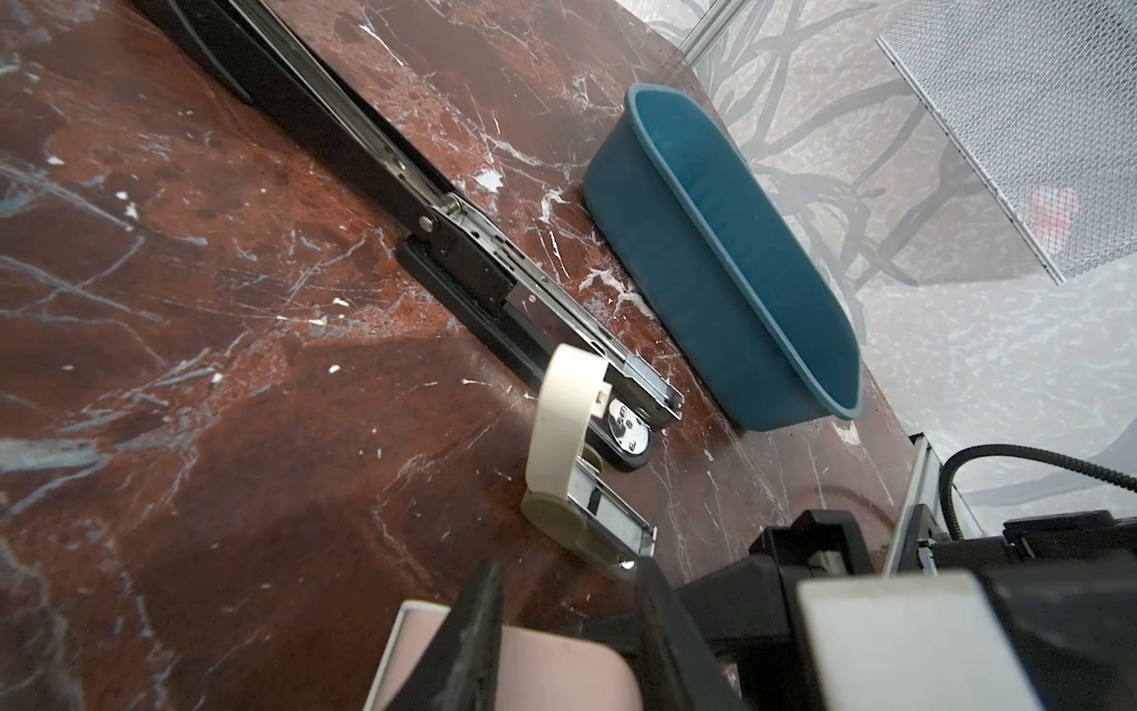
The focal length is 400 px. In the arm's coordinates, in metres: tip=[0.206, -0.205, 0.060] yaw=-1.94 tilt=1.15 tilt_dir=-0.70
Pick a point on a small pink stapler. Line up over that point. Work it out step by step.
Small pink stapler: pixel (540, 664)
Spot straight below the gripper: (460, 600)
Offset right in the image ≈ -0.005 m, ignoring height (the point only appears right of the landing spot because of the viewpoint)
Offset up in the image ≈ -0.015 m
Image right, in the arm's axes = (cos(yaw), sin(yaw)) = (cos(-1.94), sin(-1.94)) = (-0.361, -0.933)
Image up, in the arm's axes = (-sin(yaw), cos(yaw)) = (0.933, -0.361)
Move = offset right × image right + offset up × image up = -0.005 × (-0.361, -0.933) + (-0.015) × (0.933, -0.361) = (-0.012, 0.010) m
Target = tip + move = (0.206, -0.205) + (-0.012, 0.010) = (0.194, -0.195) m
Length of the move = √((-0.012)² + 0.010²) = 0.016 m
Lined up before the move (within 0.02 m)? 0.016 < 0.02, so yes
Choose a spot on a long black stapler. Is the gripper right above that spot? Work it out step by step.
Long black stapler: pixel (369, 172)
Spot straight below the gripper: (460, 600)
Offset right in the image ≈ -0.068 m
Offset up in the image ≈ 0.134 m
Image right, in the arm's axes = (cos(yaw), sin(yaw)) = (cos(-1.94), sin(-1.94)) = (-0.361, -0.933)
Image up, in the arm's axes = (-sin(yaw), cos(yaw)) = (0.933, -0.361)
Move = offset right × image right + offset up × image up = -0.068 × (-0.361, -0.933) + 0.134 × (0.933, -0.361) = (0.150, 0.015) m
Target = tip + move = (0.206, -0.205) + (0.150, 0.015) = (0.356, -0.190) m
Length of the move = √(0.150² + 0.015²) = 0.151 m
Lined up (within 0.02 m)? 0.151 ≥ 0.02, so no
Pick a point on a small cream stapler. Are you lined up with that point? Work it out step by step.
Small cream stapler: pixel (563, 444)
Spot straight below the gripper: (460, 600)
Offset right in the image ≈ 0.006 m
Offset up in the image ≈ 0.035 m
Image right, in the arm's axes = (cos(yaw), sin(yaw)) = (cos(-1.94), sin(-1.94)) = (-0.361, -0.933)
Image up, in the arm's axes = (-sin(yaw), cos(yaw)) = (0.933, -0.361)
Move = offset right × image right + offset up × image up = 0.006 × (-0.361, -0.933) + 0.035 × (0.933, -0.361) = (0.030, -0.018) m
Target = tip + move = (0.206, -0.205) + (0.030, -0.018) = (0.236, -0.223) m
Length of the move = √(0.030² + (-0.018)²) = 0.035 m
Lined up (within 0.02 m)? 0.035 ≥ 0.02, so no
